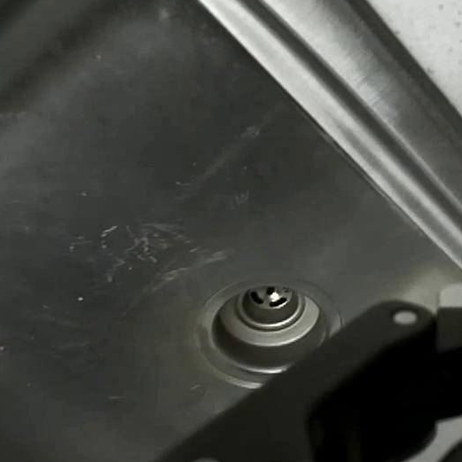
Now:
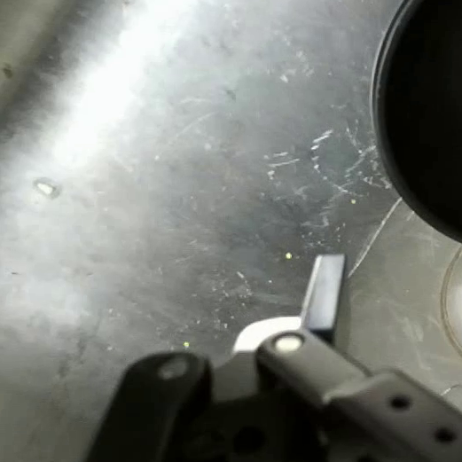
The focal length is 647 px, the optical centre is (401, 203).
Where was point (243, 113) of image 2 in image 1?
[53, 211]
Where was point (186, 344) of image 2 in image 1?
[2, 348]
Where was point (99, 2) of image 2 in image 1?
out of view
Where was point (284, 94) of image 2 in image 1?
[83, 203]
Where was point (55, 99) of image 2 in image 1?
out of view
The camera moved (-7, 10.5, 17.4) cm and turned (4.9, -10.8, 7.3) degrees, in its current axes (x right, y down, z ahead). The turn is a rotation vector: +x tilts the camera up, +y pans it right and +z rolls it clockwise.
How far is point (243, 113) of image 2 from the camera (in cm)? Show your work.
In image 1: (53, 211)
Lens distortion: small
Without the rotation = (53, 211) rotated by (-4.9, 10.8, -7.3) degrees = (202, 298)
Shift in y = 298 - 113 = 185 px
Pixels from centre = 298 - 203 = 95 px
Depth = (focal length · move down - pixels from centre · move ahead) / shift = (647 · 10.5 - 95 · 17.4) / 185 = (6793.5 - 1653) / 185 = 5140.5 / 185 = 27.8 cm
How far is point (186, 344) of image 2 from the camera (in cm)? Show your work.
In image 1: (2, 348)
Lens distortion: small
Without the rotation = (2, 348) rotated by (-4.9, 10.8, -7.3) degrees = (170, 431)
Shift in y = 431 - 344 = 87 px
Pixels from centre = 431 - 203 = 228 px
Depth = (focal length · move down - pixels from centre · move ahead) / shift = (647 · 10.5 - 228 · 17.4) / 87 = (6793.5 - 3967.2) / 87 = 2826.3 / 87 = 32.5 cm
